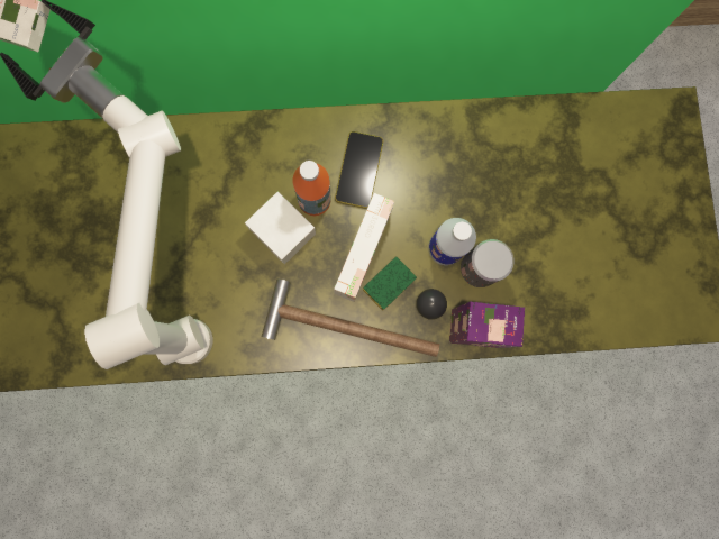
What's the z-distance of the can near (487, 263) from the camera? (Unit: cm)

Looking through the camera, the can near (487, 263) is about 107.0 centimeters away.

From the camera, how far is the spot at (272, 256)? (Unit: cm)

The distance between the lens and the spot at (272, 256) is 117.2 centimeters.

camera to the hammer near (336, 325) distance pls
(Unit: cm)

The depth of the hammer near (336, 325) is 113.2 centimeters.

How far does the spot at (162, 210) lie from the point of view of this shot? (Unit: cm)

The estimated depth of the spot at (162, 210) from the camera is 117.8 centimeters.

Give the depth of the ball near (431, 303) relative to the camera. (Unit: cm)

The z-distance from the camera to the ball near (431, 303) is 111.1 centimeters.

